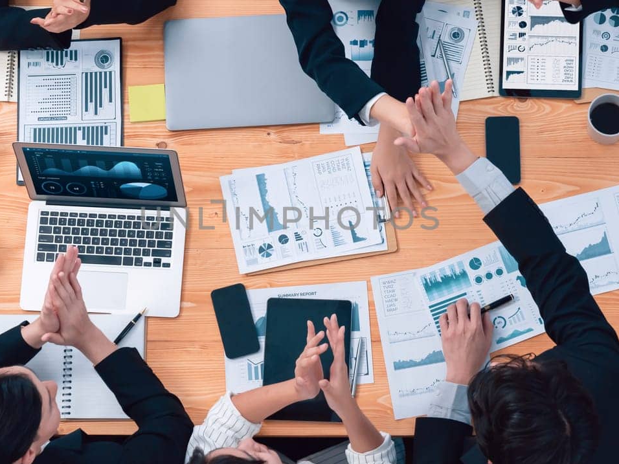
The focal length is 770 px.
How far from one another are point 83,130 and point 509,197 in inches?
37.7

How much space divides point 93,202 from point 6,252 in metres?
0.23

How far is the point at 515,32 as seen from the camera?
5.96ft

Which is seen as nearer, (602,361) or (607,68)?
(602,361)

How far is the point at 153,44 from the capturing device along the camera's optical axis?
1815 millimetres

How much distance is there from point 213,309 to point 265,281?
129 millimetres

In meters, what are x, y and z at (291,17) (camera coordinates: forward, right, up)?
(1.73, -0.04, 0.48)

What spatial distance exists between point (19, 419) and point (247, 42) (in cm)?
96

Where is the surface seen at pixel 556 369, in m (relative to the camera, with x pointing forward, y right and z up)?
(1.37, 0.43, -0.24)

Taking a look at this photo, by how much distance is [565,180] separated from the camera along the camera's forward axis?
1.74 metres

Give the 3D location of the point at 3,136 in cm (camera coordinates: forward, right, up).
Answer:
(176, -71, 22)

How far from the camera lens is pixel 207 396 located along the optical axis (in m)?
1.66

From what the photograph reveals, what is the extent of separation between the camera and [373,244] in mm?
1710

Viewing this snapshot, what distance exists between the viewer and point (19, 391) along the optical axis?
1427mm

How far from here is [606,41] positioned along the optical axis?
71.4 inches

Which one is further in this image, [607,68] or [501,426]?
[607,68]

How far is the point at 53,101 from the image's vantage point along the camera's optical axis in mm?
1776

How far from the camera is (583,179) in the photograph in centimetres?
174

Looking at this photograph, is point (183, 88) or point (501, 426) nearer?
point (501, 426)

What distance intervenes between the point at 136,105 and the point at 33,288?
473 millimetres

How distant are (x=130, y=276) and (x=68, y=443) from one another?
0.37 meters
